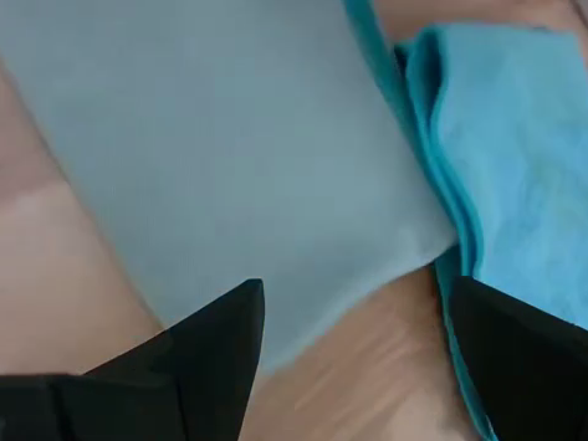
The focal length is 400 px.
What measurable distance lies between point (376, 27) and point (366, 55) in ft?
0.041

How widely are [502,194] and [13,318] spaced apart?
0.647 feet

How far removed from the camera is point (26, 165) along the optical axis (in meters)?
0.121

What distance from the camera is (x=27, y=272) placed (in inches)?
4.70

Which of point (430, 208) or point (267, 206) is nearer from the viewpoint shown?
point (267, 206)

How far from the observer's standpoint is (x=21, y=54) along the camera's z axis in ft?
0.403

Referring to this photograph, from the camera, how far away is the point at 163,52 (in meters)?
0.139

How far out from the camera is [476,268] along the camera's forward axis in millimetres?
168

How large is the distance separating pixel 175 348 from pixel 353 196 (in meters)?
0.114

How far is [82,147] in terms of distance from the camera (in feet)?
0.415

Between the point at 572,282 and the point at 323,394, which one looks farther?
the point at 572,282

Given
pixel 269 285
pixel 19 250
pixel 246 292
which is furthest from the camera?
pixel 269 285

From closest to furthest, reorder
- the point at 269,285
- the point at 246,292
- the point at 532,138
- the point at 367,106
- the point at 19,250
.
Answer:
the point at 246,292
the point at 19,250
the point at 269,285
the point at 367,106
the point at 532,138

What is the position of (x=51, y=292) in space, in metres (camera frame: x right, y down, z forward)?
(-0.071, 0.021, 0.121)

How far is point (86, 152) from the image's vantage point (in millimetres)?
127

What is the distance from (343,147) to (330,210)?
0.091ft

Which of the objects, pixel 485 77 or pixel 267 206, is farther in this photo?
pixel 485 77

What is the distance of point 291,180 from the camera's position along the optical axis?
15.7 centimetres

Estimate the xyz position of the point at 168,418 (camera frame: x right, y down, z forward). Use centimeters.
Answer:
(-1.7, 2.7, 5.5)

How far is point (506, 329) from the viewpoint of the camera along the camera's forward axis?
0.076 meters

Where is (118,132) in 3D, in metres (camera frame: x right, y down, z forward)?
(-0.055, -0.028, 0.131)

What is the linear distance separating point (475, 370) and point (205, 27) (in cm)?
13.8

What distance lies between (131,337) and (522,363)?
11.0cm
